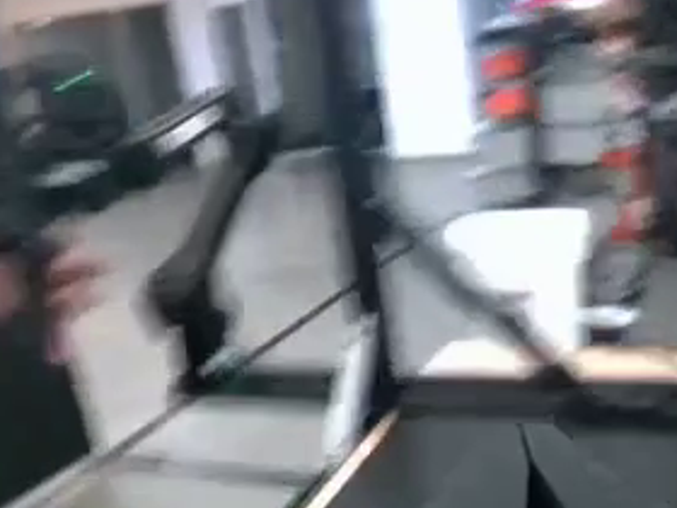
### What depth would a depth sensor at the camera report for pixel <155, 460>? A rough figure will do.
9 ft from the camera.

### Let me know the depth of pixel <596, 325>. A rough figure will do.
Roughly 9 ft.

### What's the distance between pixel <484, 424> and pixel <605, 206>? A rough figure will do.
Roughly 8 ft in a straight line.

